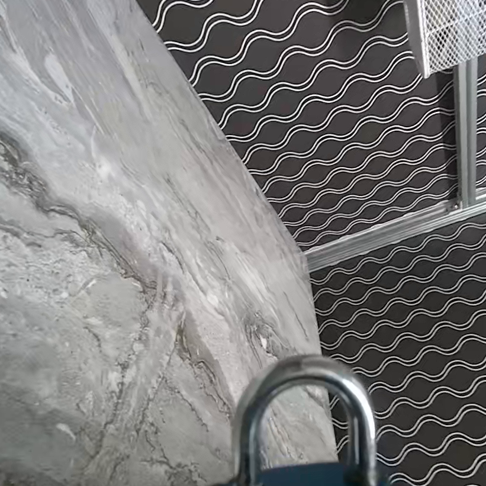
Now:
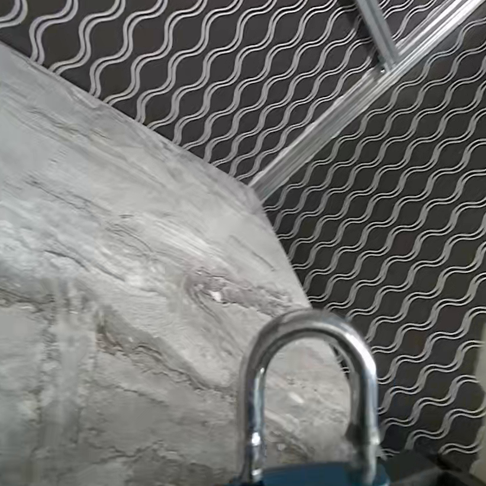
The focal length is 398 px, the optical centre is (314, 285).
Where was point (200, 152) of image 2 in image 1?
[277, 208]
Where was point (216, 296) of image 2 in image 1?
[263, 342]
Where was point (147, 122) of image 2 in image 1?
[248, 166]
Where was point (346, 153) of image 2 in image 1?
[400, 261]
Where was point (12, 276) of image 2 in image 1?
[135, 252]
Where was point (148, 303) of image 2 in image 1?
[216, 325]
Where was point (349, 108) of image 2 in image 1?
[416, 224]
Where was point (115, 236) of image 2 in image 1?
[208, 252]
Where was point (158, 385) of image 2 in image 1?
[206, 406]
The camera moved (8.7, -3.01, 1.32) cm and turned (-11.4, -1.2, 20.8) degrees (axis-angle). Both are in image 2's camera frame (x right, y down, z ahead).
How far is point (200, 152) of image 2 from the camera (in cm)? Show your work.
Match in image 1: (277, 208)
Lens distortion: small, but non-square pixels can throw off triangulation
Depth by eye ≈ 79.8 cm
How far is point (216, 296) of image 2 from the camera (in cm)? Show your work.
Match in image 1: (263, 342)
Lens distortion: small
With the camera's turn undone = (263, 342) rotated by (11.4, 1.2, -20.8) degrees = (281, 277)
Shift in x = 281 - 216 = 65 px
Pixels from centre = 281 - 314 = -33 px
Depth = (focal length × move right - pixels from centre × move ahead) / shift = (398 × 8.7 - (-33) × 1.32) / 65 = (3462.6 - (-43.56)) / 65 = 3506.16 / 65 = 53.9 cm
